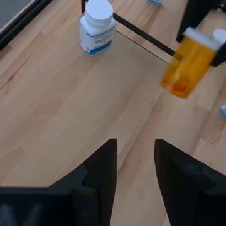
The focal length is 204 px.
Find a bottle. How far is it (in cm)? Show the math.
Position in the image: (188, 63)
Opposite edges: (174, 95), (203, 35)
Span in pixels = √((203 − 174)² + (95 − 35)²) = 67 px
True span ≈ 6.8 cm
Depth = focal length × true span / span in pixels = 204 × 6.8 / 67 = 20.7 cm
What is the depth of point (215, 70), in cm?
57.6
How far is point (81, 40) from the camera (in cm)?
33.8
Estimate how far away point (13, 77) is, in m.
0.469
